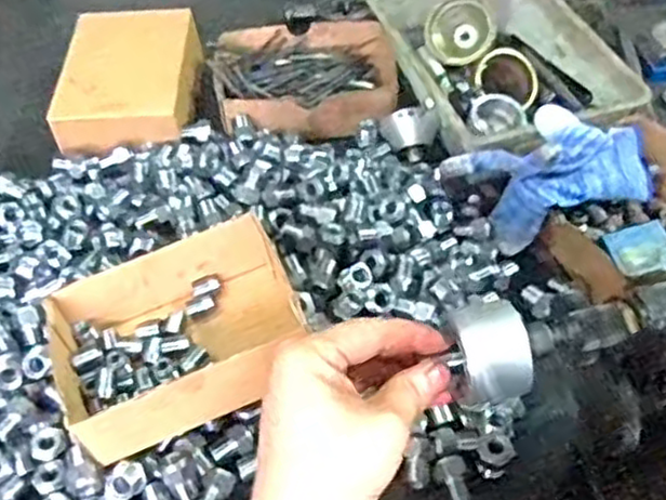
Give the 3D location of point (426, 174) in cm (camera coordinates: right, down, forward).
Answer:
(8.0, -6.4, 65.9)

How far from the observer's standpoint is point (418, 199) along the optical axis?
63.1 cm

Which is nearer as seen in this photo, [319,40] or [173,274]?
[173,274]

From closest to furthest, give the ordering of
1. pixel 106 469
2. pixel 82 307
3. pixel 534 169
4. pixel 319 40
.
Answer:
pixel 106 469
pixel 82 307
pixel 534 169
pixel 319 40

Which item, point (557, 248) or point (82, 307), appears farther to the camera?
point (557, 248)

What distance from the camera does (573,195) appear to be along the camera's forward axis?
61.3cm

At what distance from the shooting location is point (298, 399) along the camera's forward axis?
0.319m

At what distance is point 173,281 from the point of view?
1.777 ft

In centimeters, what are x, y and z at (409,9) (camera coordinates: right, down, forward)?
(7.8, -24.9, 80.2)

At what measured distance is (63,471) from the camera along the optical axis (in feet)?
1.549

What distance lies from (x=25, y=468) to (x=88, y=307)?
11.4 cm

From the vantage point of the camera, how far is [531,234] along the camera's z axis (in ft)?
2.004

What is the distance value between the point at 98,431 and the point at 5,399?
0.312 feet

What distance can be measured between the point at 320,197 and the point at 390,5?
27.4 cm

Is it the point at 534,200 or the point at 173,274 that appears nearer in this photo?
the point at 173,274

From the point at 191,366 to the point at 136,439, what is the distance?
58 mm

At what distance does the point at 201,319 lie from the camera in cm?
53.0

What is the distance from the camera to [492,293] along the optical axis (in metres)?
0.588

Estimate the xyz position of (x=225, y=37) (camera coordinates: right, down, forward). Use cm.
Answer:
(-11.0, -21.6, 77.8)

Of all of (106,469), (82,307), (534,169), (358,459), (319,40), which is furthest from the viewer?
(319,40)

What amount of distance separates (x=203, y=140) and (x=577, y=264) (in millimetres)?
345

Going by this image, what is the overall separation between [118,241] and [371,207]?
0.681 feet

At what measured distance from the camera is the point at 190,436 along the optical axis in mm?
496
